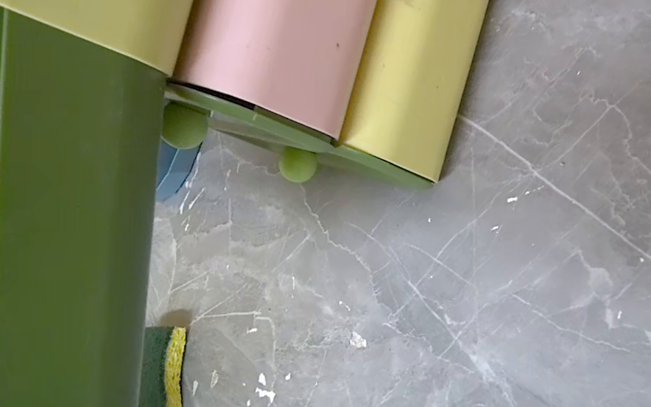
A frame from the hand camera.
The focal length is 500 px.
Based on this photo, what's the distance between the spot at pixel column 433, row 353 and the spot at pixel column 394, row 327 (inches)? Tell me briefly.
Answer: approx 1.3 inches
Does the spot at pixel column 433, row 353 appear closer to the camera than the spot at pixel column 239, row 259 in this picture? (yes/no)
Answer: yes
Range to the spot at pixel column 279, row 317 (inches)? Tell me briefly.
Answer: Estimated at 15.2 inches.
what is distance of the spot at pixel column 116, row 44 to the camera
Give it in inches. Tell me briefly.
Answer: It's roughly 7.0 inches from the lens.
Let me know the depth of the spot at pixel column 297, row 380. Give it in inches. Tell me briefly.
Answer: It's roughly 14.0 inches from the lens.
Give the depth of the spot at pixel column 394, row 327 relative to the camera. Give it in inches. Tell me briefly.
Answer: The depth is 11.7 inches.
